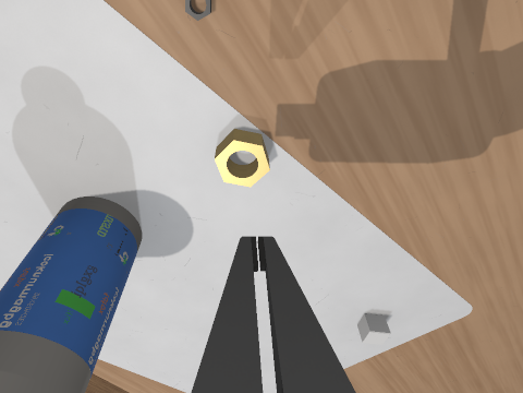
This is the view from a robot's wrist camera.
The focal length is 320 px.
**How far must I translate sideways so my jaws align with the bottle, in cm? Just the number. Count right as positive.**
-11.0

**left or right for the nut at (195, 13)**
left

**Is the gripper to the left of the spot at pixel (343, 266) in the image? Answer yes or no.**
Yes

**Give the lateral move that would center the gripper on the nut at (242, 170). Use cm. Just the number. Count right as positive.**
-0.4

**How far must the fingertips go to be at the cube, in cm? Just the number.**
23.6

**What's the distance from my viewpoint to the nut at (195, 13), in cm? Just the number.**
16.9

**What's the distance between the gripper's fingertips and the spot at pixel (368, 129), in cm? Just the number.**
11.8

